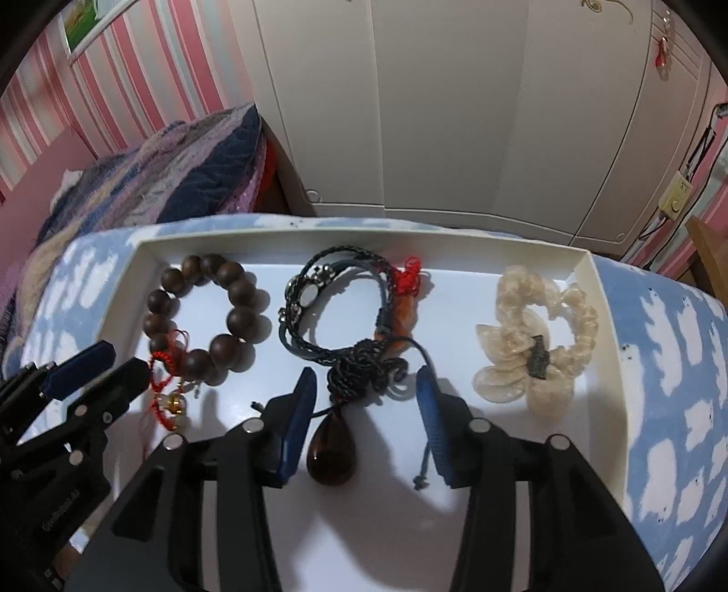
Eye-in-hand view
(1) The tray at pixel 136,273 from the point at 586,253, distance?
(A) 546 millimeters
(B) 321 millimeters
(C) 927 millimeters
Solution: (B)
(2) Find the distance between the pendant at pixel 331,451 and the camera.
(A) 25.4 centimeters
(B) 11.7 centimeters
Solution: (B)
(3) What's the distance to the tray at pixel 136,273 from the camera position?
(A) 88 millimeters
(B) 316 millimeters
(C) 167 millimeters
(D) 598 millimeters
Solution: (C)
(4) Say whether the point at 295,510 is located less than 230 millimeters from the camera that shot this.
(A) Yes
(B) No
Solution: (A)
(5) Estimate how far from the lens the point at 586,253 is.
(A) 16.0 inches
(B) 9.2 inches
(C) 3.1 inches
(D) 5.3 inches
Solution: (D)
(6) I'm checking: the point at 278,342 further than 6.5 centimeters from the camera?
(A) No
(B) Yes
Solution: (B)
